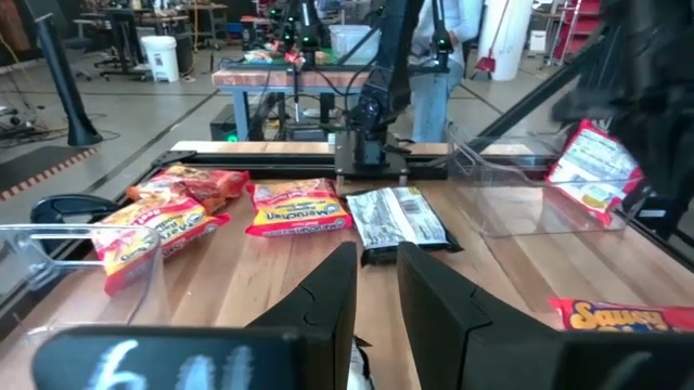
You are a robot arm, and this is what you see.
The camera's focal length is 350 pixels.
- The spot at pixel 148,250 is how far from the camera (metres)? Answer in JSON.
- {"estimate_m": 0.375}
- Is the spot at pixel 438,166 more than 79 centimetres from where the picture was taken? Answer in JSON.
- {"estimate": false}
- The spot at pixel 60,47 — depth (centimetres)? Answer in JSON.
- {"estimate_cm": 295.7}
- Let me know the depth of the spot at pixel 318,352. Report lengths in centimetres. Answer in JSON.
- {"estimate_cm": 3.6}
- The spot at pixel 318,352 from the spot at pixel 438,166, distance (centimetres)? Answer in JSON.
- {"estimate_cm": 61.4}
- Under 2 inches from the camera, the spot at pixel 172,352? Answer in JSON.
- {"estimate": true}
